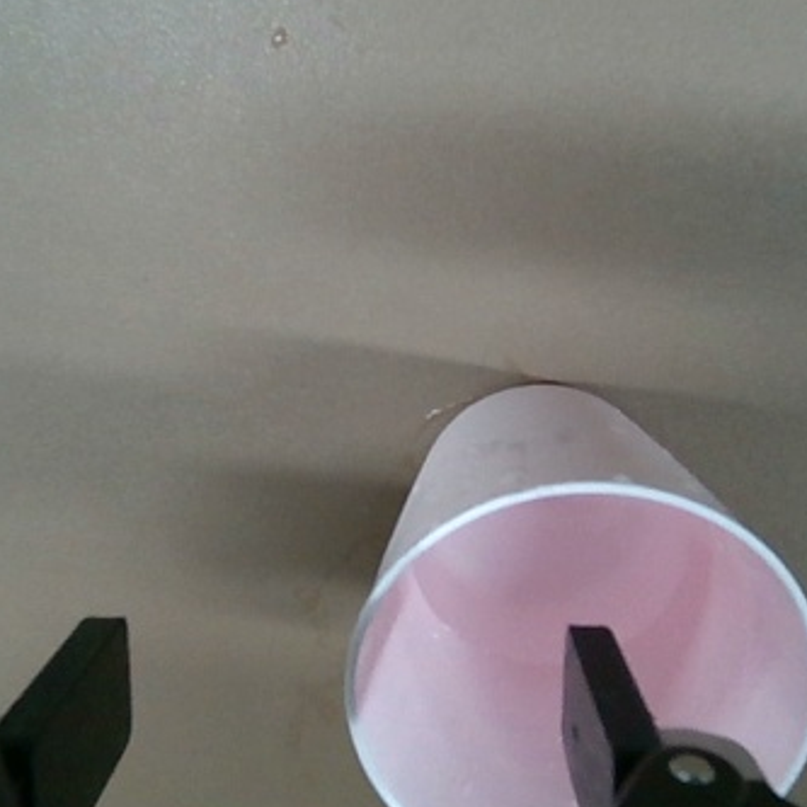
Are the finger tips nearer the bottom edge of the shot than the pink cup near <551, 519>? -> Yes.
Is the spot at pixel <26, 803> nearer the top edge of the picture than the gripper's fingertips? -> No.
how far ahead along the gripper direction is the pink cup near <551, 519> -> Approximately 6.6 cm.
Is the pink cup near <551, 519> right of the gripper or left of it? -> Right.
